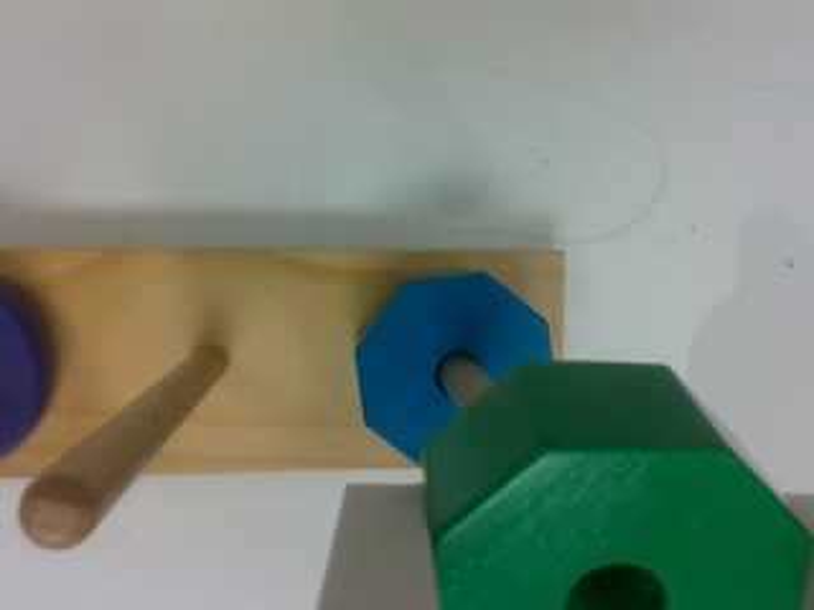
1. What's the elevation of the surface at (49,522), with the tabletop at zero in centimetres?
~18.0 centimeters
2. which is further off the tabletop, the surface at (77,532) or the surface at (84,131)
The surface at (77,532)
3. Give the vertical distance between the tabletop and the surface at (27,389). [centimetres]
~3.0 centimeters
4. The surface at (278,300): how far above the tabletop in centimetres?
~1.6 centimeters
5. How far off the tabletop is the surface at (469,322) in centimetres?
~4.3 centimeters
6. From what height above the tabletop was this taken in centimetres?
~31.4 centimeters
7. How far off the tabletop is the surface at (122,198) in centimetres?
~0.0 centimeters
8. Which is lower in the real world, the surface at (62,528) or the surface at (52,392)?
The surface at (52,392)
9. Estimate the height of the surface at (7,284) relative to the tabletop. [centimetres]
~1.8 centimeters
